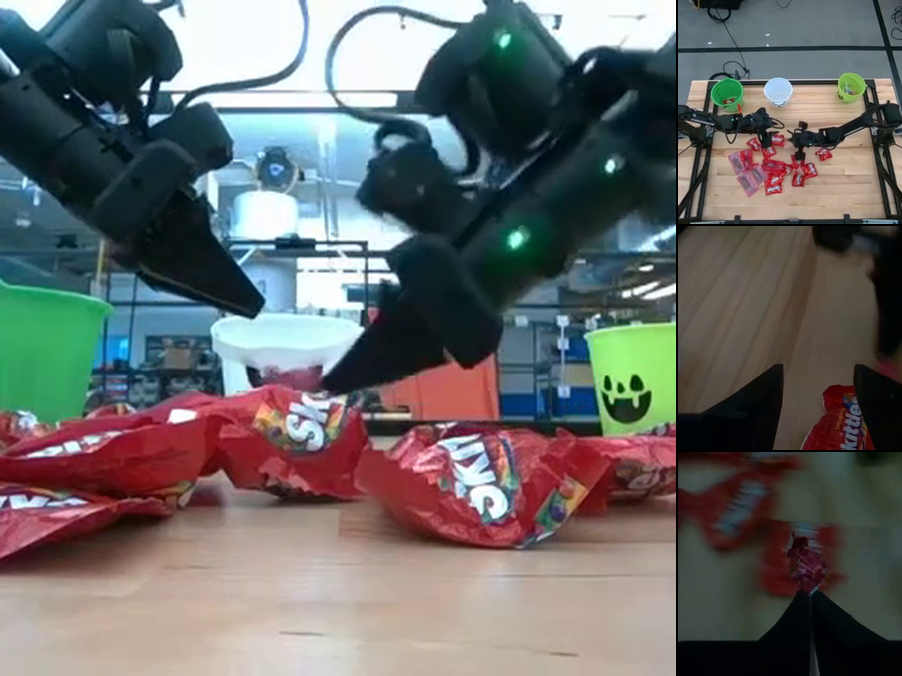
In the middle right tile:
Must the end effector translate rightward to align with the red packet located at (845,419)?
Yes.
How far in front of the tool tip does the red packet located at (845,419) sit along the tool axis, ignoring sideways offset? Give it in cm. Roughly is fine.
4
